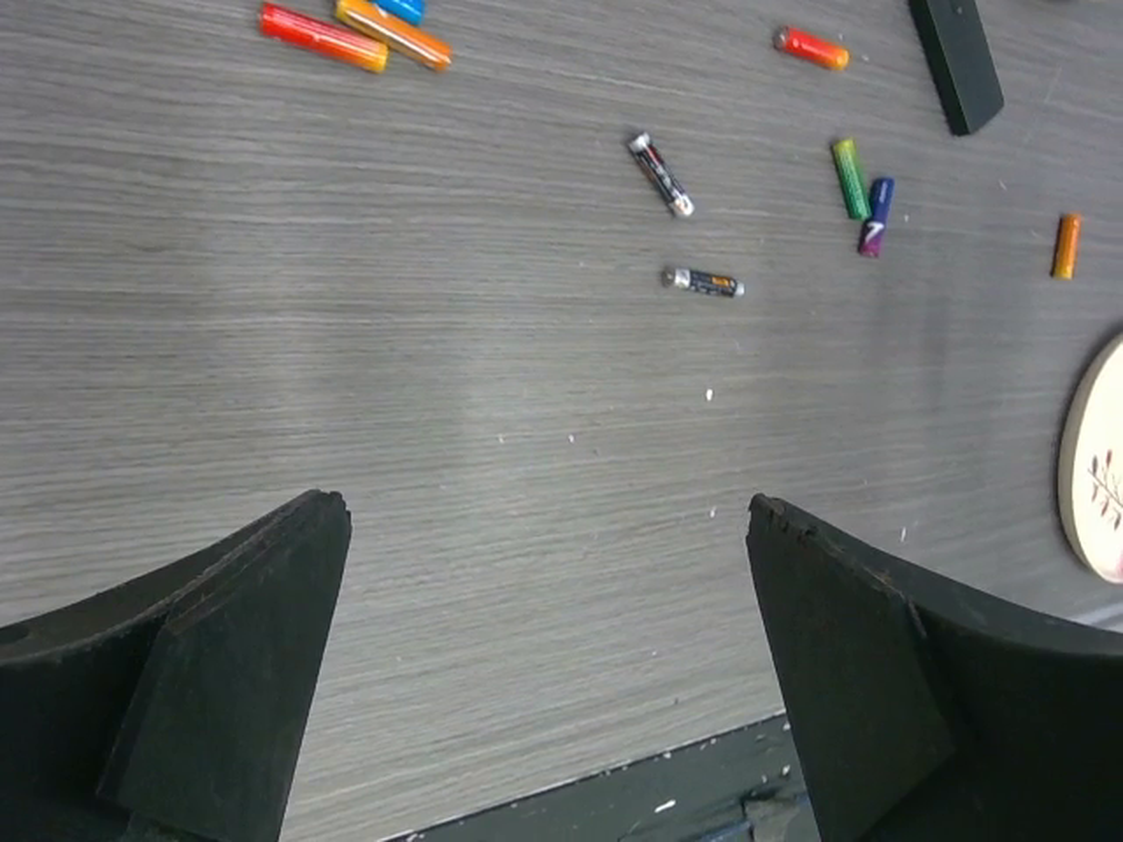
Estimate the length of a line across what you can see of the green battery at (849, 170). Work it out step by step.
Real size ≈ 4.2 cm
Endpoints: (842, 141), (862, 219)
Size in the image = √((862 - 842)² + (219 - 141)²) = 81 px
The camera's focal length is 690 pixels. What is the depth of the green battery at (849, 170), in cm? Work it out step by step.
Distance = focal length × real size / size in the image = 690 × 4.2 / 81 = 35.8 cm
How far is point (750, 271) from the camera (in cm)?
35.0
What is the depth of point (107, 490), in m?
0.233
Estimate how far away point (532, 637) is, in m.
0.317
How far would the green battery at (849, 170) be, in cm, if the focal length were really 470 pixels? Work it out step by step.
Distance = focal length × real size / size in the image = 470 × 4.2 / 81 = 24.4 cm
